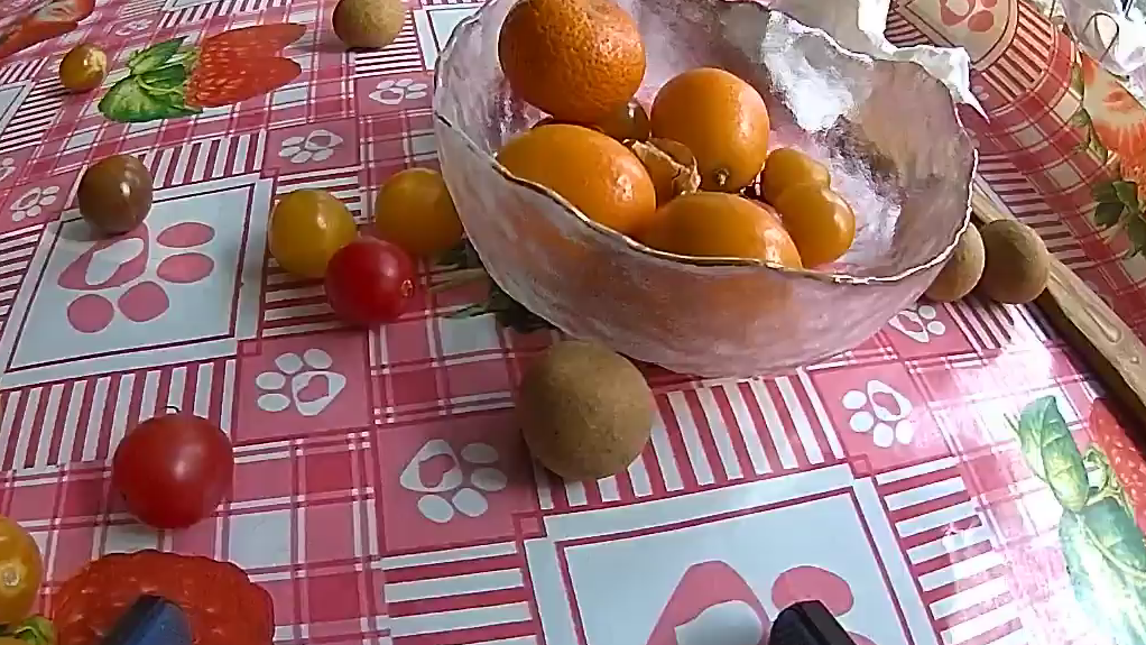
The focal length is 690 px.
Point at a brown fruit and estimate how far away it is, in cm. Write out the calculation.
Position in the image: (584, 401)
Endpoints: (523, 377), (643, 446)
Apparent size = sqrt((643 - 523)^2 + (446 - 377)^2) = 138 px
Physical size: about 2.5 cm
Depth = focal length * physical size / apparent size = 690 * 2.5 / 138 = 12.5 cm
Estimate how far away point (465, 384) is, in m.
0.146
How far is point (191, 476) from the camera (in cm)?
11.9
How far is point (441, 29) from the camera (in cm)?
25.6
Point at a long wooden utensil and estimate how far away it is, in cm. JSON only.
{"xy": [1059, 304], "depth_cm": 15.6}
